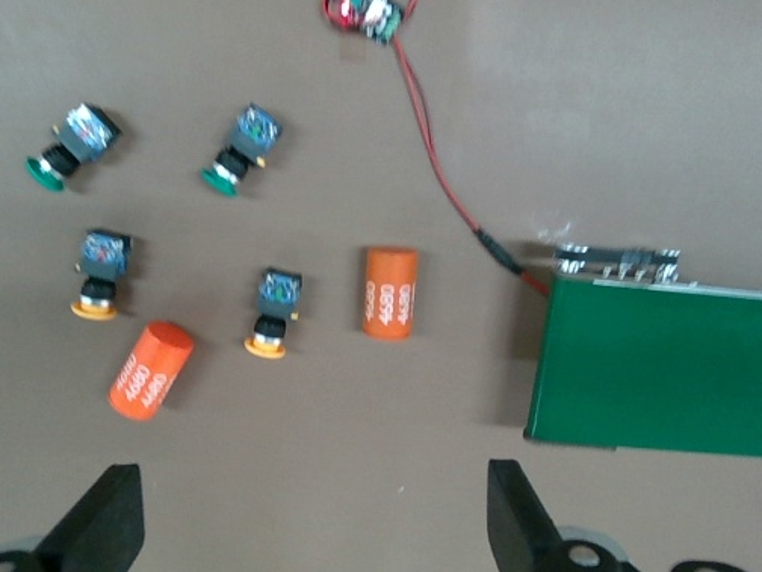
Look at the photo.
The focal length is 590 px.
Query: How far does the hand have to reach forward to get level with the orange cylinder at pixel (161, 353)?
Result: Roughly 35.2 centimetres.
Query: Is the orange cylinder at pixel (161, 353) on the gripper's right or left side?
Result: Going by the photo, left.
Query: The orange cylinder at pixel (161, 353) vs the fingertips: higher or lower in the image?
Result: In the image, the orange cylinder at pixel (161, 353) appears higher than the fingertips.
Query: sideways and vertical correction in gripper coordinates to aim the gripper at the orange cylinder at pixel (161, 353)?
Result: You'd move 16.3 centimetres left and 5.8 centimetres down.
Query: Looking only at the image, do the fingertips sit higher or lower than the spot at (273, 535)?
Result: In the image, the fingertips appear higher than the spot at (273, 535).
